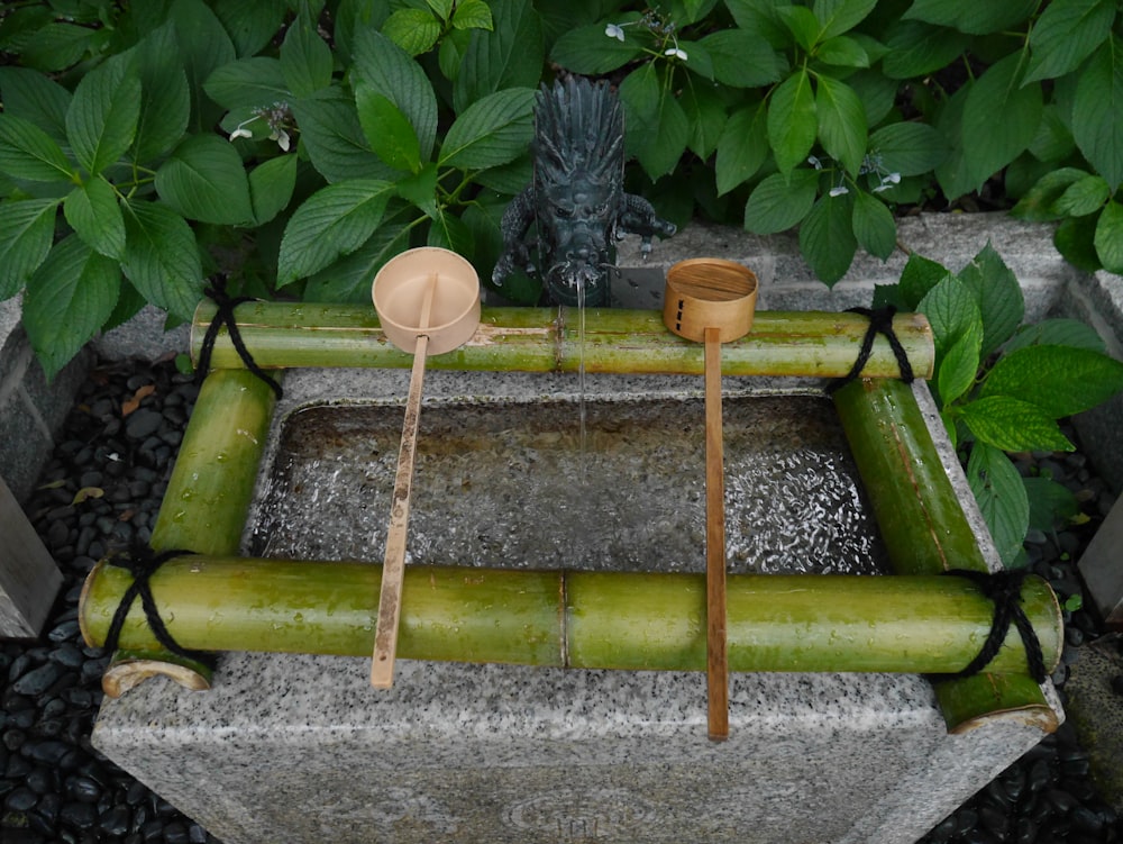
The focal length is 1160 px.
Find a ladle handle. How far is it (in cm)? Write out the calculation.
Pixel: (401, 513)
Edges: (377, 688), (435, 273)
Span in the image = √((435 − 377)² + (688 − 273)²) = 419 px
Physical span ≈ 29.3 cm
Depth = focal length × physical span / span in the image = 1160 × 29.3 / 419 = 81.1 cm
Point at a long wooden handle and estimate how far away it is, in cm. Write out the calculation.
Pixel: (715, 541)
Edges: (712, 328), (719, 740)
Span in the image = √((719 − 712)² + (740 − 328)²) = 412 px
Physical span ≈ 30.1 cm
Depth = focal length × physical span / span in the image = 1160 × 30.1 / 412 = 84.7 cm
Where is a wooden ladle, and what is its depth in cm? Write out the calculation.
Pixel: (713, 323)
Edges: (710, 259), (717, 741)
Span in the image = √((717 − 710)² + (741 − 259)²) = 482 px
Physical span ≈ 40.8 cm
Depth = focal length × physical span / span in the image = 1160 × 40.8 / 482 = 98.2 cm
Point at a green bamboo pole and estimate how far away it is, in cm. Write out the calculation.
Pixel: (572, 617)
Edges: (87, 604), (1057, 631)
Span in the image = √((1057 − 87)² + (631 − 604)²) = 970 px
Physical span ≈ 72.6 cm
Depth = focal length × physical span / span in the image = 1160 × 72.6 / 970 = 86.8 cm
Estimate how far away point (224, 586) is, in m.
0.87
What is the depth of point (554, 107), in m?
0.92
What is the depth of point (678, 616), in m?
0.87
